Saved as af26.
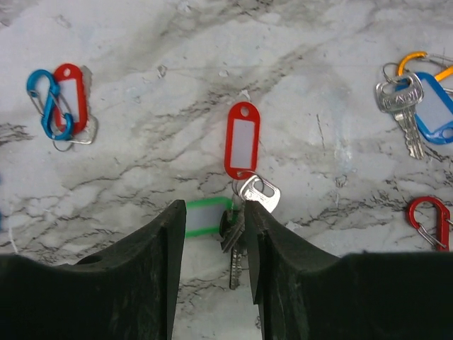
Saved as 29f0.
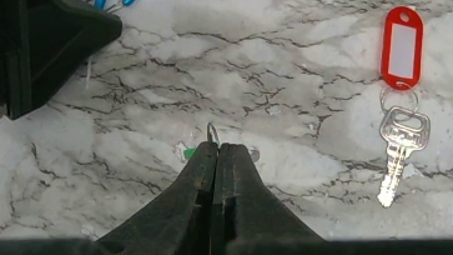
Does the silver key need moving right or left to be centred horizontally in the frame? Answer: left
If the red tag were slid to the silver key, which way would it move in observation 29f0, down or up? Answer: down
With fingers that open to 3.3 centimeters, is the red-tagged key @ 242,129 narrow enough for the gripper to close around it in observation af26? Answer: yes
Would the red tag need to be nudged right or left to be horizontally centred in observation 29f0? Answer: left
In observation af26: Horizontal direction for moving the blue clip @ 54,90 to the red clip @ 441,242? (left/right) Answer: right
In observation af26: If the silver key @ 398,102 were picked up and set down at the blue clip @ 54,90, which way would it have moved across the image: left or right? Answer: left
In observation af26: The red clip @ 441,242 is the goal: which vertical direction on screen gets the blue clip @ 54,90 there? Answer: down
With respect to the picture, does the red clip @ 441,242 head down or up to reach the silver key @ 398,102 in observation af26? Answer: up
